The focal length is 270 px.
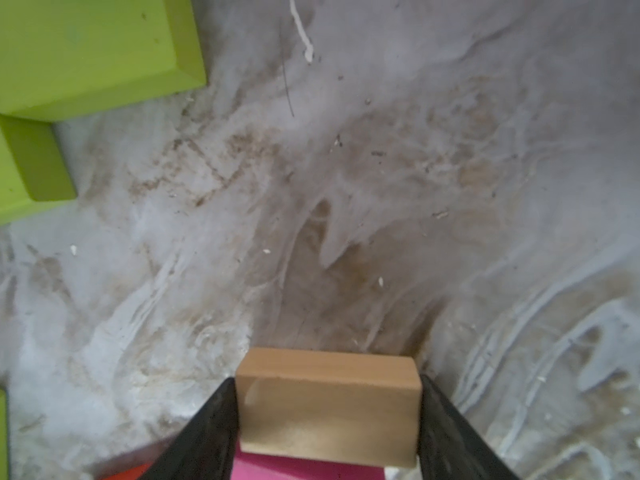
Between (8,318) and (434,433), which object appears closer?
(434,433)

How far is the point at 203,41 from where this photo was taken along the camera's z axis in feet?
0.27

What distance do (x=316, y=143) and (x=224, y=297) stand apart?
0.06 metres

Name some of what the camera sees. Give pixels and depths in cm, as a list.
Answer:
- tan block (329, 416): 8.5 cm

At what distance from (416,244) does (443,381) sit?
47 millimetres

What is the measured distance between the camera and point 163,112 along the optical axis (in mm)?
88

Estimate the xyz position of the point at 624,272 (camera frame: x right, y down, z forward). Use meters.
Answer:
(0.092, 0.009, 0.079)

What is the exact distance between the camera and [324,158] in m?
0.09

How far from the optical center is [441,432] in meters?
0.07

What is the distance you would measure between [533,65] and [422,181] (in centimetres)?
4.0

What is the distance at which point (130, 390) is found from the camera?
0.11m

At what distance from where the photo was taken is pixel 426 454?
83mm

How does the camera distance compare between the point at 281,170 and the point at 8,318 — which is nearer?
the point at 281,170

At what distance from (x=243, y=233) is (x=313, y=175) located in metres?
0.03

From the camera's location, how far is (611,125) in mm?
72

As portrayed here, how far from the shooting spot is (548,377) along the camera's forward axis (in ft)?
0.29

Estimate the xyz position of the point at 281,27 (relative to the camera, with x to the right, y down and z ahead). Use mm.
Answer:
(-11, -58, 79)
